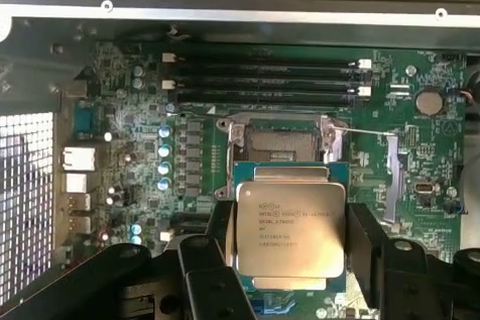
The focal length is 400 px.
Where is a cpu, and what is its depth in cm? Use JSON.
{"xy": [289, 229], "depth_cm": 14.2}
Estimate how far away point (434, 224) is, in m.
0.312
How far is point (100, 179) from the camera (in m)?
0.315
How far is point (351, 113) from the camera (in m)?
0.314
